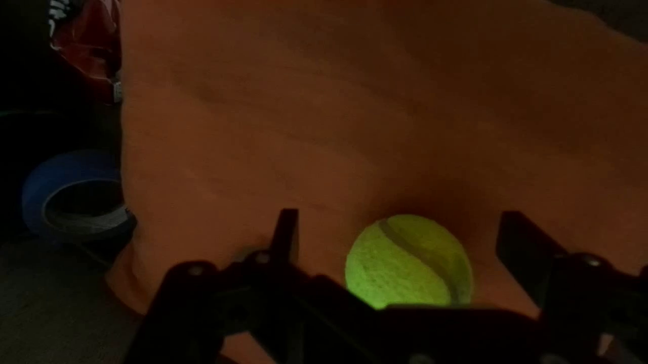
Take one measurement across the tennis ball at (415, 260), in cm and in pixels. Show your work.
Actual span: about 5.9 cm
Edge pixels: (345, 263), (468, 258)
Span in the image = sqrt((468 - 345)^2 + (263 - 258)^2) = 123 px
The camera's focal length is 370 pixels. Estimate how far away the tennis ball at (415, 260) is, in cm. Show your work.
Distance from the camera = focal length * actual span / span in the image = 370 * 5.9 / 123 = 17.7 cm
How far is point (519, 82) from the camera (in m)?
0.19
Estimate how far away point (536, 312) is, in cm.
20.8
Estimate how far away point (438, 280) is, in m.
0.16
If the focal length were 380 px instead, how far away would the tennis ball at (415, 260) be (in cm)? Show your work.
Distance from the camera = focal length * actual span / span in the image = 380 * 5.9 / 123 = 18.2 cm
